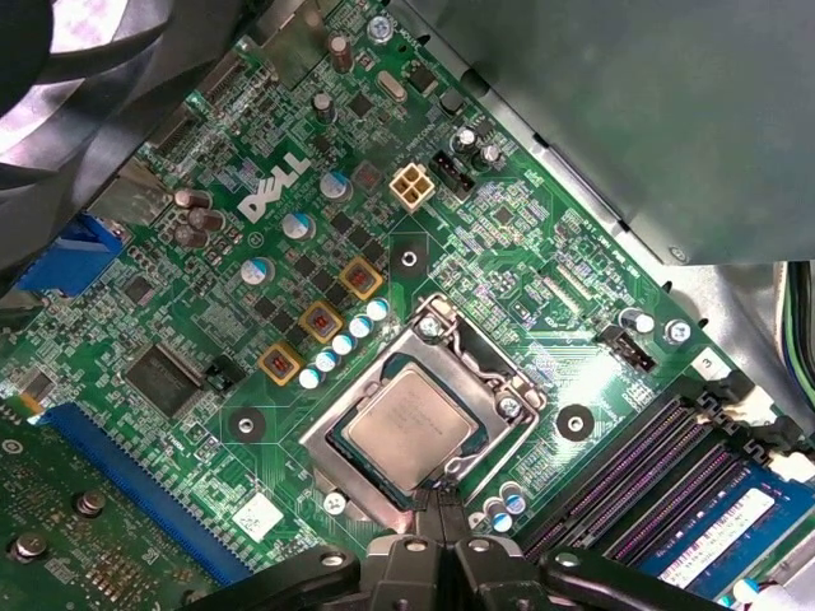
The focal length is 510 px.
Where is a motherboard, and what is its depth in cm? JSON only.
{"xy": [358, 311], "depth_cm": 16.0}
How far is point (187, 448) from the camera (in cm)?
16.4
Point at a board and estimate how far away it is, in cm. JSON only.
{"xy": [516, 253], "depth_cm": 16.0}
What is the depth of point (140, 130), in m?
0.107
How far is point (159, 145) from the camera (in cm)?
15.4
